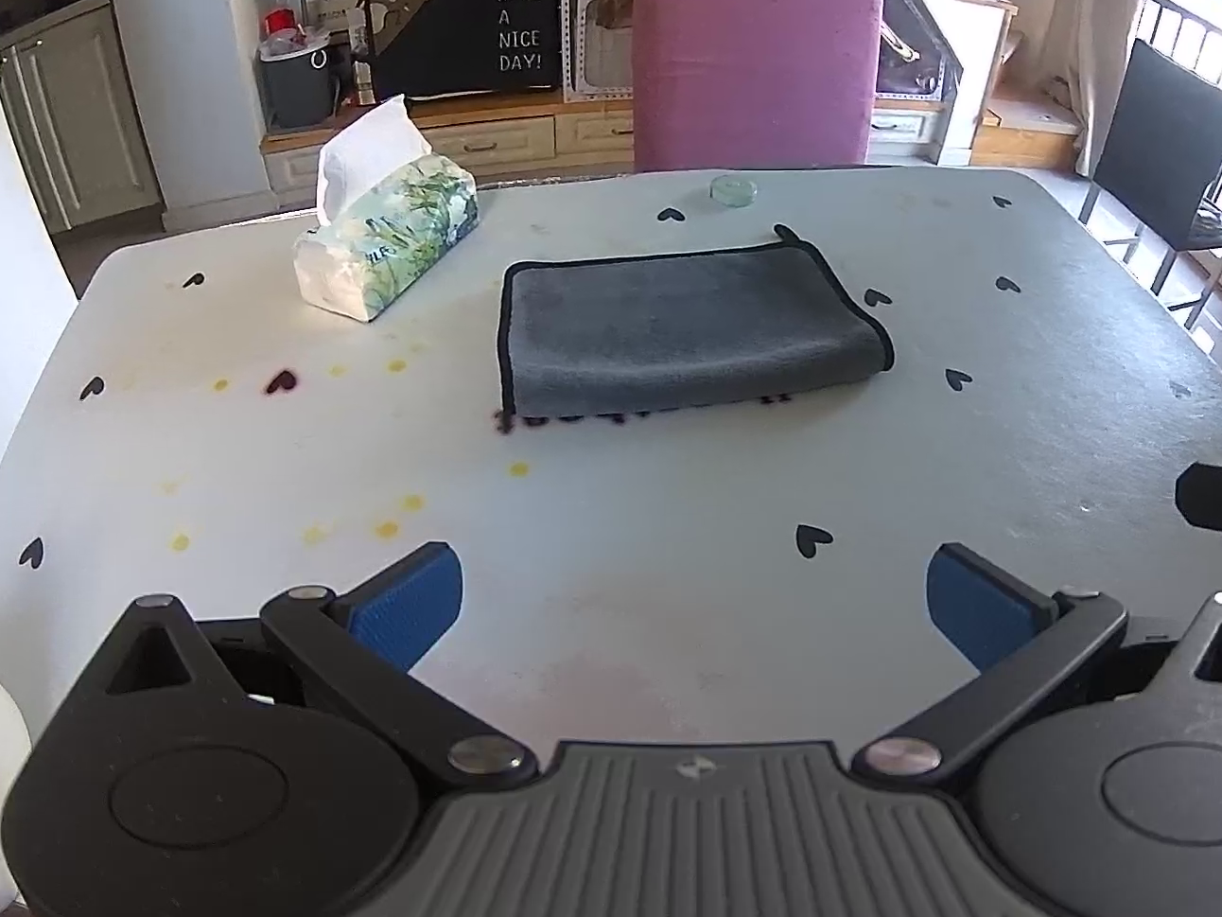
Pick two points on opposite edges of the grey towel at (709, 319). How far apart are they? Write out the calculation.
Real size ~ 29.0 cm
Edge pixels: (498, 351), (851, 299)
Size in the image = sqrt((851 - 498)**2 + (351 - 299)**2) = 357 px
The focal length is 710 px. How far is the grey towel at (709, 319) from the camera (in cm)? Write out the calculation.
Distance = focal length * real size / size in the image = 710 * 29.0 / 357 = 57.7 cm
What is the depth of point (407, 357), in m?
0.524
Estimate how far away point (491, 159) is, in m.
2.106
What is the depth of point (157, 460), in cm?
42.3
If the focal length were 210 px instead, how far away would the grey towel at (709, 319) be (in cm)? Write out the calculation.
Distance = focal length * real size / size in the image = 210 * 29.0 / 357 = 17.1 cm
